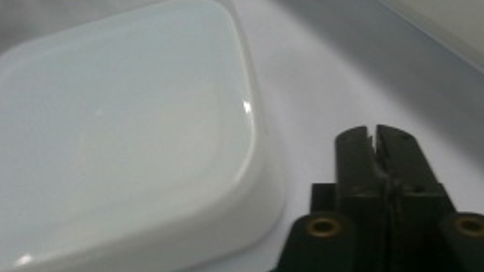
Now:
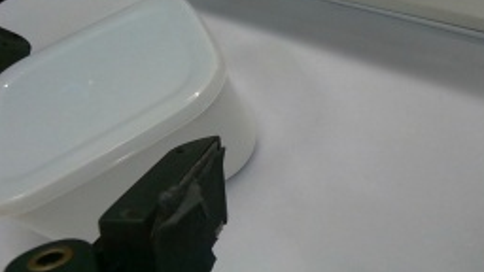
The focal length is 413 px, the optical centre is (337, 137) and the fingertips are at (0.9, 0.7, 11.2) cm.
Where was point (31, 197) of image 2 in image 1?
[20, 271]
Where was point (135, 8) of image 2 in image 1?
[165, 6]
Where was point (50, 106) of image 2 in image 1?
[43, 136]
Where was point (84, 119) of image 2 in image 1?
[79, 173]
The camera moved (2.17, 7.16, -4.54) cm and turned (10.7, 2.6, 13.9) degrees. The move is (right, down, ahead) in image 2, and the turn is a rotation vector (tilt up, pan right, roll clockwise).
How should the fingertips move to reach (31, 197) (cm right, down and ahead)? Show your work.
Match in image 1: (20, 271)
Lens distortion: small
With the camera's turn undone = (20, 271) rotated by (-10.7, -2.6, -13.9) degrees = (11, 458)
Shift in y = 458 − 197 = 261 px
Pixels from centre = 458 − 137 = 321 px
Depth = (focal length × move down − pixels from centre × move ahead) / shift = (413 × 7.16 − 321 × (-4.54)) / 261 = (2957.08 − (-1457.34)) / 261 = 4414.42 / 261 = 16.9 cm
Right of the camera ≈ -12.7 cm
Down from the camera ≈ 2.5 cm
From the fingertips = (right, down, depth) − fingertips = (-12.7, 2.5, 16.9) − (0.9, 0.7, 11.2) = (-13.6, 1.8, 5.7) cm
If I closed now, would that point be between the fingertips? no
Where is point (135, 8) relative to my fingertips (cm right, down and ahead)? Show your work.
Match in image 1: (165, 6)
Lens distortion: small
With the camera's turn undone = (165, 6) rotated by (-10.7, -2.6, -13.9) degrees = (131, 131)
Shift in y = 131 − 8 = 123 px
Pixels from centre = 131 − 137 = -6 px
Depth = (focal length × move down − pixels from centre × move ahead) / shift = (413 × 7.16 − (-6) × (-4.54)) / 123 = (2957.08 − 27.24) / 123 = 2929.84 / 123 = 23.8 cm
Right of the camera ≈ -11.8 cm
Down from the camera ≈ -7.5 cm
From the fingertips = (right, down, depth) − fingertips = (-11.8, -7.5, 23.8) − (0.9, 0.7, 11.2) = (-12.7, -8.2, 12.6) cm
If I closed now, would that point be between the fingertips? no
